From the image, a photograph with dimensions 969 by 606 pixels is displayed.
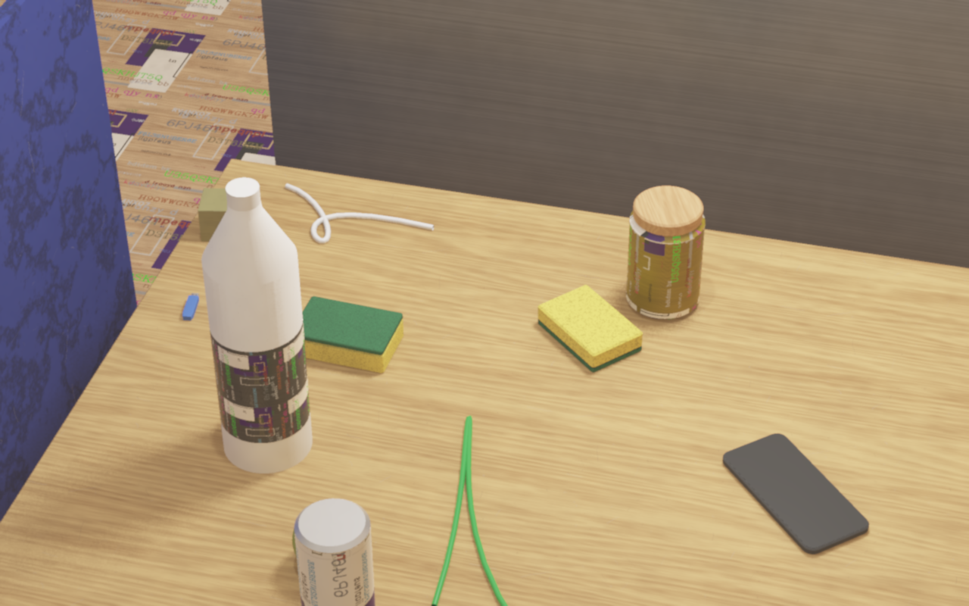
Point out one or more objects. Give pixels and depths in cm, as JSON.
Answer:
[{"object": "phone", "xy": [796, 493], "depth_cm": 190.8}]

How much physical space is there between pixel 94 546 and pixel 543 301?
1.852 ft

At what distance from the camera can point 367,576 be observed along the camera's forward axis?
68.58 inches

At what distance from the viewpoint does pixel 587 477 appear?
193.9cm

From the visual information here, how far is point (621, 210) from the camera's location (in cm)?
247.2

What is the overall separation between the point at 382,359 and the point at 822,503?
47.2 centimetres

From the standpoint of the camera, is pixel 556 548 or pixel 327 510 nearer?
pixel 327 510

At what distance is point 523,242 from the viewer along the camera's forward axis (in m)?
2.237

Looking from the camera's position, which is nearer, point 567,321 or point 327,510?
point 327,510

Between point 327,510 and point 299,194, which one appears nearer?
point 327,510

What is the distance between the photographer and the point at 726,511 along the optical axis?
6.237 feet

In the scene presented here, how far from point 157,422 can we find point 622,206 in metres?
0.722

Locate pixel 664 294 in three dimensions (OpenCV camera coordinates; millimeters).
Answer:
(190, -9, 2099)

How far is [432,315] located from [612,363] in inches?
8.10

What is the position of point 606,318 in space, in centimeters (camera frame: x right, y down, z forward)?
(12.8, 1.6, 209.0)

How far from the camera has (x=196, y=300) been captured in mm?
2147

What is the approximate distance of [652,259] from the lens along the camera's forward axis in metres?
2.075

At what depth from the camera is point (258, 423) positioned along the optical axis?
190.5cm
